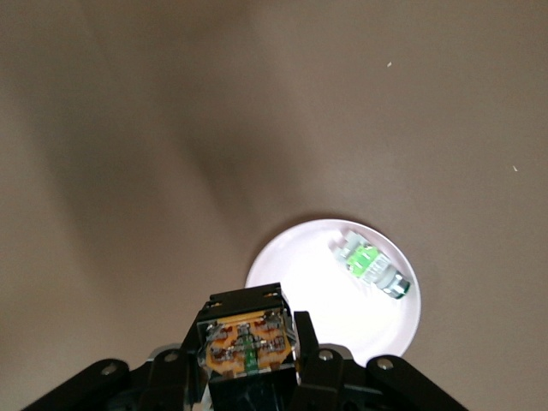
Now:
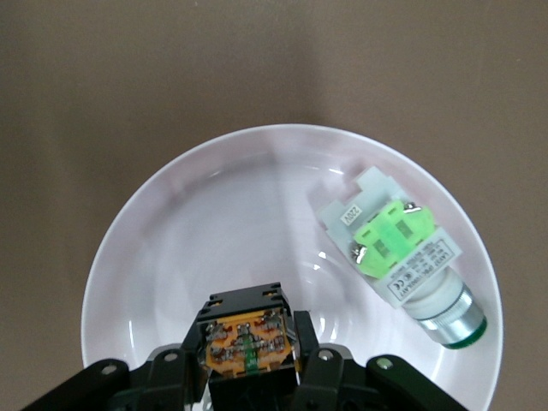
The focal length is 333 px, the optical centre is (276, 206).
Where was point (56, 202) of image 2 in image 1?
[221, 265]
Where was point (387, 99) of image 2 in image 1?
[354, 195]
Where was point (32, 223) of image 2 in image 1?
[213, 276]
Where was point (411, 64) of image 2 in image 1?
[361, 178]
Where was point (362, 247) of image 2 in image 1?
[350, 265]
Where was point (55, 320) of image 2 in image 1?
hidden
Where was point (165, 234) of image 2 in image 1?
[270, 271]
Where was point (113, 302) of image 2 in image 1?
hidden
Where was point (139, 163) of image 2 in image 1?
[252, 243]
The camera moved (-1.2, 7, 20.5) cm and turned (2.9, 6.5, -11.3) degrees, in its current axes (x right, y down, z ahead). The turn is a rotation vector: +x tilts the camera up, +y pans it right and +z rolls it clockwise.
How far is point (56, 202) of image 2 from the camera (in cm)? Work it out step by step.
Same point in image 1: (221, 265)
Lens distortion: small
With the camera's turn undone = (221, 265) rotated by (-2.9, -6.5, 11.3) degrees = (168, 268)
Disparity in x = 168 - 56 = 112 px
Pixels from centre = 168 - 276 = -108 px
Depth = (focal length × move right - pixels from centre × move ahead) / disparity = (333 × (-1.2) - (-108) × 20.5) / 112 = (-399.6 - (-2214)) / 112 = 1814.4 / 112 = 16.2 cm
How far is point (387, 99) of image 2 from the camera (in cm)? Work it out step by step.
Same point in image 1: (354, 195)
Lens distortion: small
With the camera's turn undone = (354, 195) rotated by (-2.9, -6.5, 11.3) degrees = (314, 223)
Disparity in y = 223 - 99 = 124 px
Pixels from centre = 223 - 206 = 17 px
Depth = (focal length × move down - pixels from centre × move ahead) / disparity = (333 × 7 - 17 × 20.5) / 124 = (2331 - 348.5) / 124 = 1982.5 / 124 = 16.0 cm
